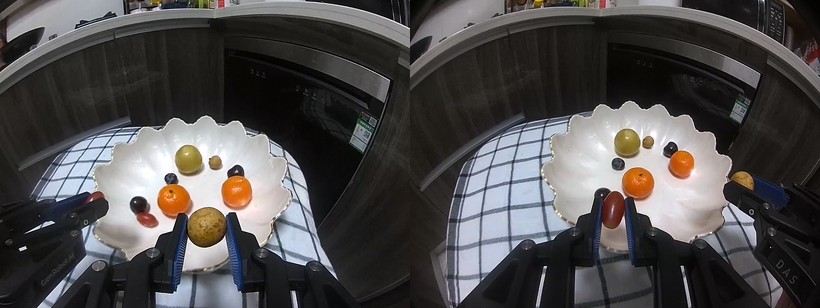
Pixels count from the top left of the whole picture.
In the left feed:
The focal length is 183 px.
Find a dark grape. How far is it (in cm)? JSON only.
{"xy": [138, 204], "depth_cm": 25.3}
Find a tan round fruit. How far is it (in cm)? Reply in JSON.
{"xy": [207, 226], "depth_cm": 10.7}
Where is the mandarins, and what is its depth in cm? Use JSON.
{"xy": [173, 200], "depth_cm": 24.4}
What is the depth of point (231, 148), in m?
0.33
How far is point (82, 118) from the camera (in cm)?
56.5
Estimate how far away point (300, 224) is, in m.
0.24
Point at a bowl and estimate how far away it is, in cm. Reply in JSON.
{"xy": [275, 157], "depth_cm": 26.0}
